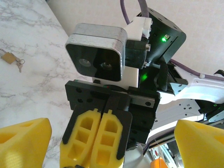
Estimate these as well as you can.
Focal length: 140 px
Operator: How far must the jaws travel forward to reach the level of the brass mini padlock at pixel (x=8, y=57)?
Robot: Approximately 257 mm
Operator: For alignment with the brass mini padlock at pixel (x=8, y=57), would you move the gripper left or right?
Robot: Left
